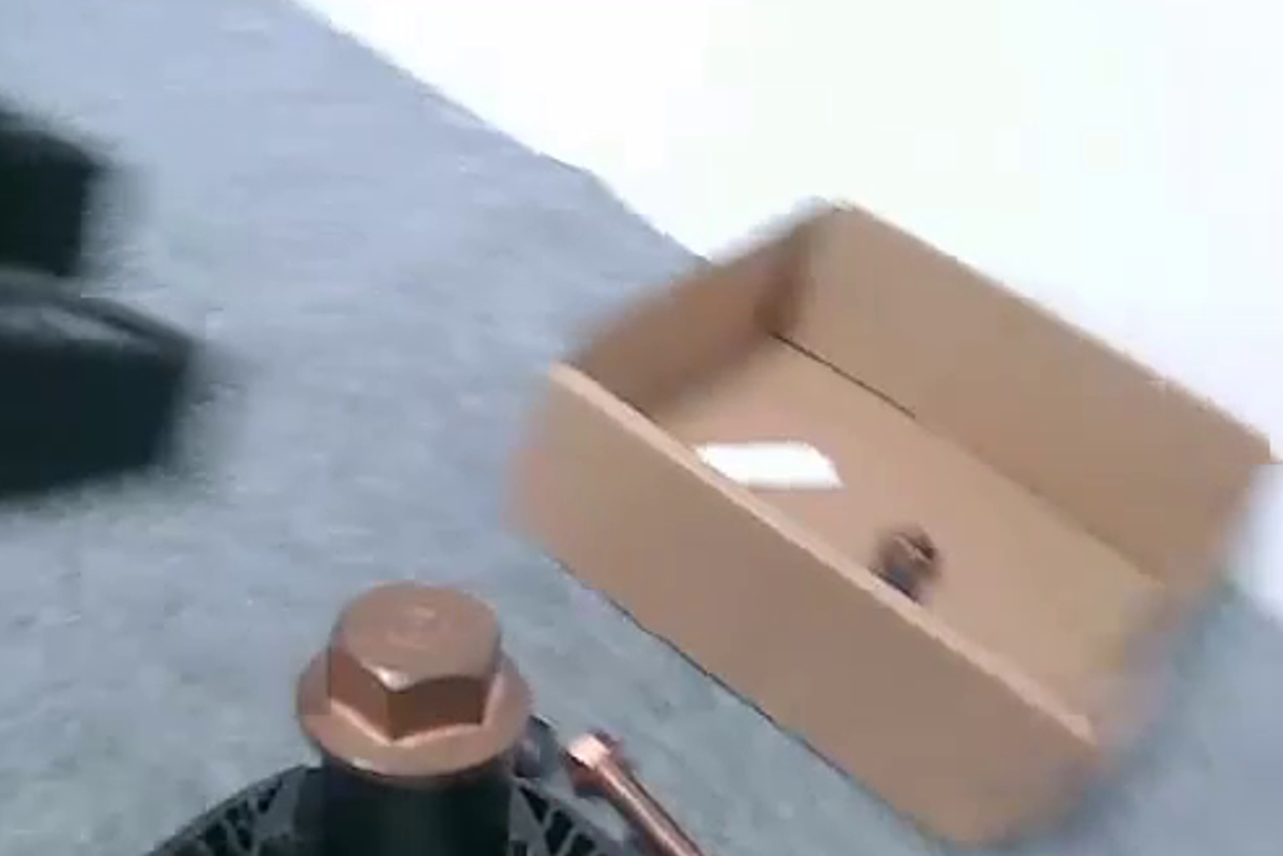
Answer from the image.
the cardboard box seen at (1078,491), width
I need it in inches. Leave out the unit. 7.6
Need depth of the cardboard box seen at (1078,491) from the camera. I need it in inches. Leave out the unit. 18.0
